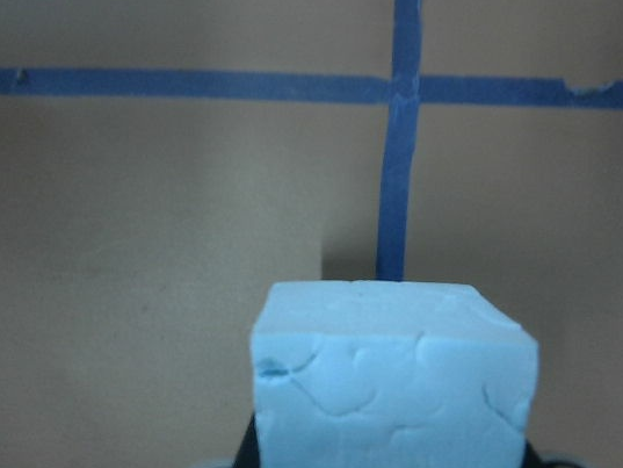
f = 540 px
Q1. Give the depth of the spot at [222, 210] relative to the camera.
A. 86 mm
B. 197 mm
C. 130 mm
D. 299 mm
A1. B.

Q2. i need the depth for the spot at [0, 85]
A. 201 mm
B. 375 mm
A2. A.

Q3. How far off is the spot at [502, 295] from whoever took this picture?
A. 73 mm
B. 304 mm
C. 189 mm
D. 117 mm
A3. C.

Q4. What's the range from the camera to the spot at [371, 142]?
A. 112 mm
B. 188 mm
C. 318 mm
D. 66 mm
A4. B.

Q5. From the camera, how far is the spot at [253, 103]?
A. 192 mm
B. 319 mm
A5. A.

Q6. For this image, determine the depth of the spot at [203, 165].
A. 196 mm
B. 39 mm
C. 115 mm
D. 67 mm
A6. A.

